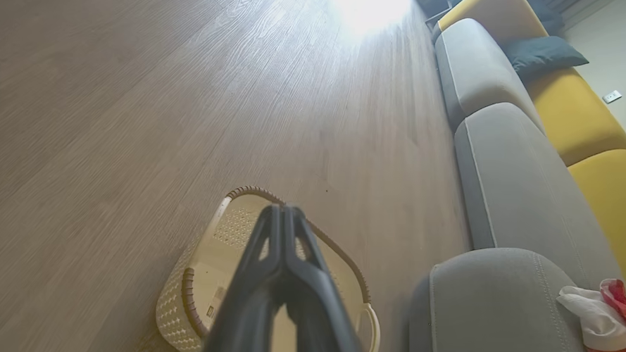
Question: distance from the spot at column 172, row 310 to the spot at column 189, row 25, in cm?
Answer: ~69.5 centimetres

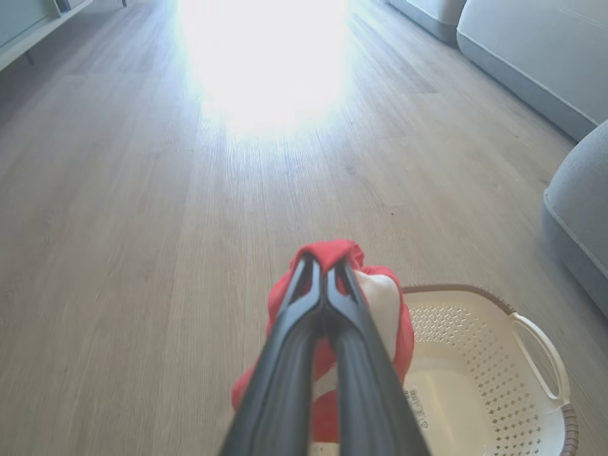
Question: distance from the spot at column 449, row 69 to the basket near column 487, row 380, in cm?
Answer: ~135.0 centimetres

